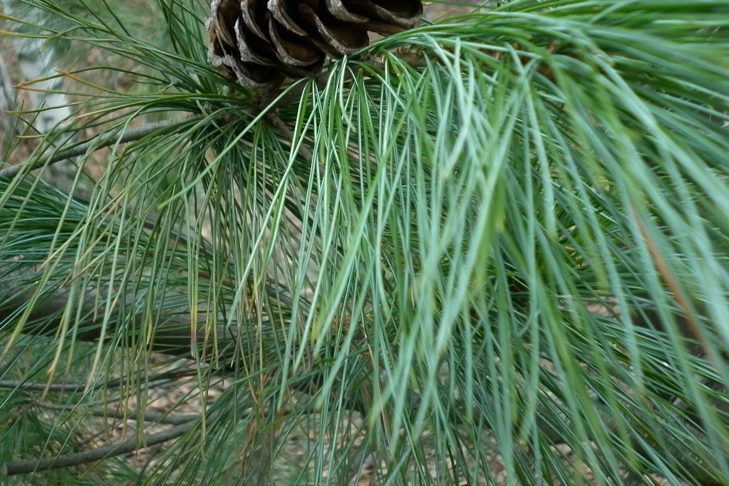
The brown branch located at (x=98, y=452) is at a depth of 115.5 cm.
The real width of the brown branch located at (x=98, y=452) is roughly 1.1 cm.
